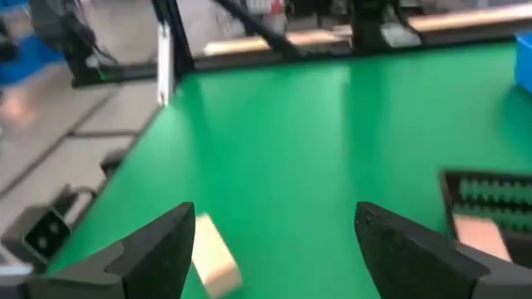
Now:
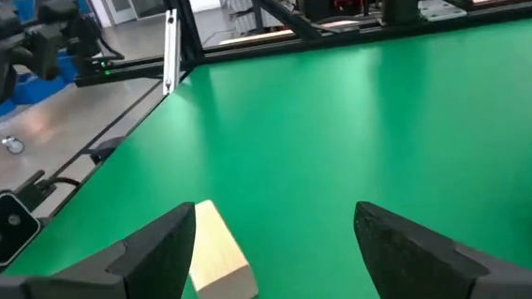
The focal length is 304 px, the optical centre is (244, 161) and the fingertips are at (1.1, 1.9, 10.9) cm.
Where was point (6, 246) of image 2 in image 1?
[49, 248]
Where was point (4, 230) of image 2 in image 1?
[47, 235]
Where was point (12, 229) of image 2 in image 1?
[52, 234]
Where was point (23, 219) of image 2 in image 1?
[59, 226]
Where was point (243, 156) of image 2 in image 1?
[229, 167]
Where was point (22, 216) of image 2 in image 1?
[58, 224]
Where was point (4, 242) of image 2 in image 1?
[48, 245]
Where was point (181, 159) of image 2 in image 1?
[178, 168]
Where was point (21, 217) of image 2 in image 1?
[57, 225]
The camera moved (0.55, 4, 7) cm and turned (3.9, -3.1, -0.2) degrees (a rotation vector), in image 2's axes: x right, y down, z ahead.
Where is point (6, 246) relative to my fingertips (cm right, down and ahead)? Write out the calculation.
Match in image 1: (49, 248)
Lens distortion: small
With the camera's turn undone = (49, 248) rotated by (-3.9, 3.1, 0.2) degrees = (67, 267)
Disparity in x = 67 - 6 = 61 px
Pixels from centre = 67 - 244 = -177 px
Depth = (focal length * move right - pixels from centre * move ahead) / disparity = (304 * 0.55 - (-177) * 7) / 61 = (167.2 - (-1239)) / 61 = 1406.2 / 61 = 23.1 cm
Right of the camera: about -18.4 cm
Down from the camera: about 6.6 cm
Offset = (right, down, depth) - fingertips = (-18.4, 6.6, 23.1) - (1.1, 1.9, 10.9) = (-19.5, 4.7, 12.2) cm
Between the fingers? no
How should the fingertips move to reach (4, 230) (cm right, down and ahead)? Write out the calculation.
Match in image 1: (47, 235)
Lens distortion: small
With the camera's turn undone = (47, 235) rotated by (-3.9, 3.1, 0.2) degrees = (66, 254)
Disparity in x = 66 - 4 = 62 px
Pixels from centre = 66 - 244 = -178 px
Depth = (focal length * move right - pixels from centre * move ahead) / disparity = (304 * 0.55 - (-178) * 7) / 62 = (167.2 - (-1246)) / 62 = 1413.2 / 62 = 22.8 cm
Right of the camera: about -18.3 cm
Down from the camera: about 5.3 cm
Offset = (right, down, depth) - fingertips = (-18.3, 5.3, 22.8) - (1.1, 1.9, 10.9) = (-19.4, 3.4, 11.9) cm
Between the fingers? no
